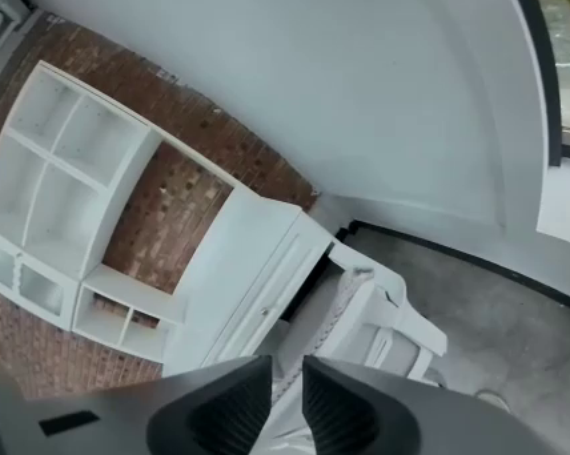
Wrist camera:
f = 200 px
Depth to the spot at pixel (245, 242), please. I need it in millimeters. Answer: 696
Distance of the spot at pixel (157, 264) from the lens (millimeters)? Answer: 1011
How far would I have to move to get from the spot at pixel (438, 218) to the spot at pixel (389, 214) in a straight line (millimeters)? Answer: 287
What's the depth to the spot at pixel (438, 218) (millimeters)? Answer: 650
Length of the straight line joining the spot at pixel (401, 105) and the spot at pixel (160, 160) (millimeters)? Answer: 1034
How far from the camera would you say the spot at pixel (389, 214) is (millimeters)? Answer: 929
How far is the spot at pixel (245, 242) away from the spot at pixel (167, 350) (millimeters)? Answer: 765
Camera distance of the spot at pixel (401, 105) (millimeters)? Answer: 391
